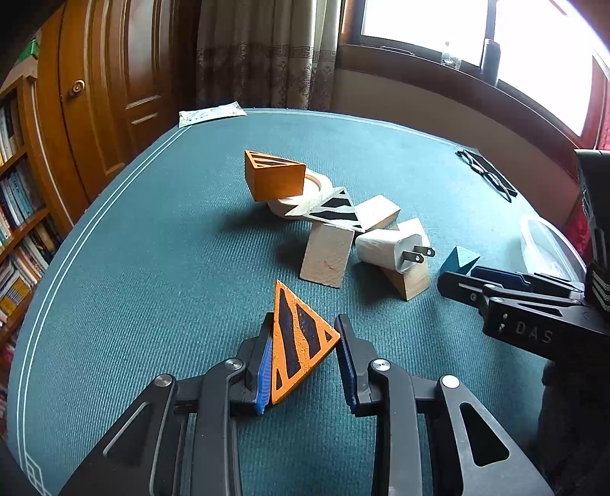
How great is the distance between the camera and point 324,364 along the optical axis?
0.125 m

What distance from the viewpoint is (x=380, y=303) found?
0.155 metres

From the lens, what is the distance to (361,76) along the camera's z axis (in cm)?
65.4

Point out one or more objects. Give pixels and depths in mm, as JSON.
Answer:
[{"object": "orange striped wedge", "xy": [298, 343], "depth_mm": 93}, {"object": "white upright block", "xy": [327, 254], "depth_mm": 160}]

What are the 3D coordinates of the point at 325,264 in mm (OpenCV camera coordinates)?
(13, 4, 160)

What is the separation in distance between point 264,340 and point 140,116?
114.3 centimetres

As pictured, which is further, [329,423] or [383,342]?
[383,342]

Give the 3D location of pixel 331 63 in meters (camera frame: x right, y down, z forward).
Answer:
(0.096, -0.729, 0.649)

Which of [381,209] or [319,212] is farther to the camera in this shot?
[381,209]

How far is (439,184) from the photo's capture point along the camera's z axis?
0.291 m

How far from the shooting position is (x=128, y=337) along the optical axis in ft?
0.382

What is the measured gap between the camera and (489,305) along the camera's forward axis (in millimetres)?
88

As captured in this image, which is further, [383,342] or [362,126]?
[362,126]

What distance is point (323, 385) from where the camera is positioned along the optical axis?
116 millimetres

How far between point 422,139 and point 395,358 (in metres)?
0.502

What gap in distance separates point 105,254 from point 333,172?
0.865 ft

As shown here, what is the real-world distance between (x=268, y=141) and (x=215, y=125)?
144mm

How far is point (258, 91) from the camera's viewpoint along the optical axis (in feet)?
2.468
